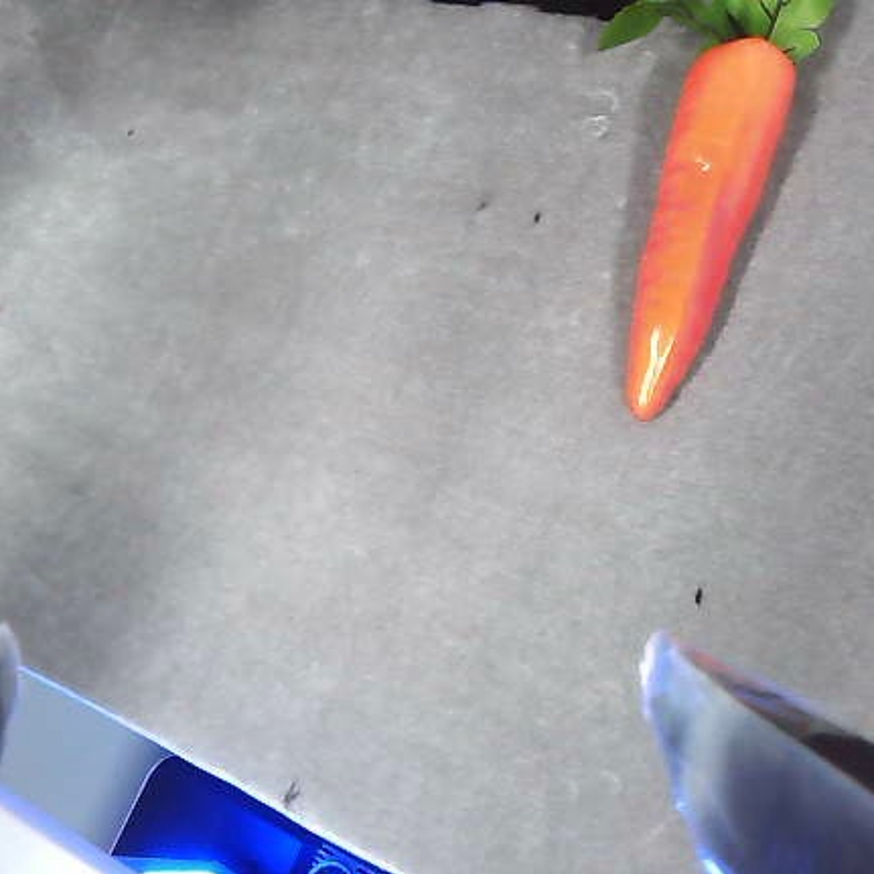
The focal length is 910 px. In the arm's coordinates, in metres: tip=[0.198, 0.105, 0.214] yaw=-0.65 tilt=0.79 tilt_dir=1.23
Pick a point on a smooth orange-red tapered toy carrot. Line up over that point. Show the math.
Smooth orange-red tapered toy carrot: at (739, 86)
Spot straight below the gripper: (503, 767)
Gap right in the picture ≈ 0.101 m
Gap up in the picture ≈ 0.226 m
Picture right, in the arm's axes = (cos(yaw), sin(yaw)) = (cos(-0.65), sin(-0.65)) = (0.796, -0.605)
Picture up, in the arm's axes = (-sin(yaw), cos(yaw)) = (0.605, 0.796)
Move = gap right × picture right + gap up × picture up = 0.101 × (0.796, -0.605) + 0.226 × (0.605, 0.796) = (0.217, 0.119) m
New position = tip + move = (0.198, 0.105) + (0.217, 0.119) = (0.415, 0.224) m
Length of the move = √(0.217² + 0.119²) = 0.247 m
Lined up already (within 0.02 m)? 0.247 ≥ 0.02, so no
